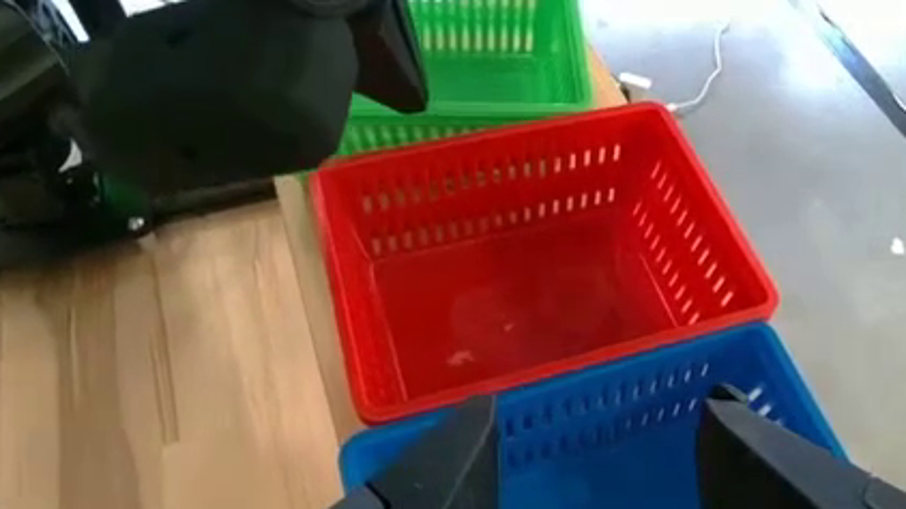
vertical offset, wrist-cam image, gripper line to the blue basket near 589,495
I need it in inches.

Estimate: 4.4 inches down.

